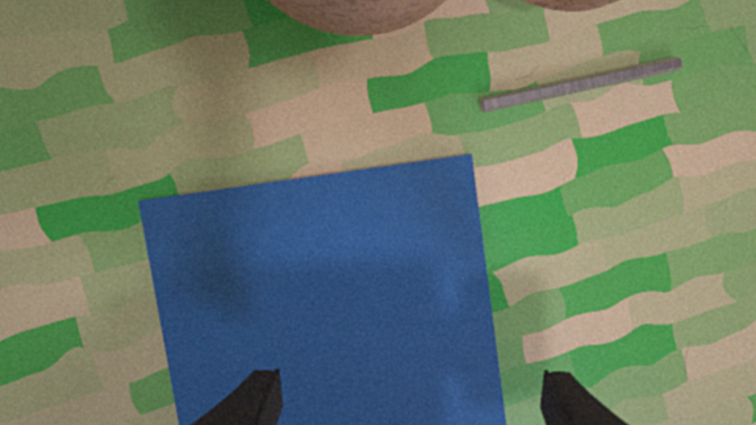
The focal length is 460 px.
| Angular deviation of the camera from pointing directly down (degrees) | 7 deg |
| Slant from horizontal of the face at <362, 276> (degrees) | 0 deg |
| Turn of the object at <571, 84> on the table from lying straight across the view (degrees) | 13 deg |
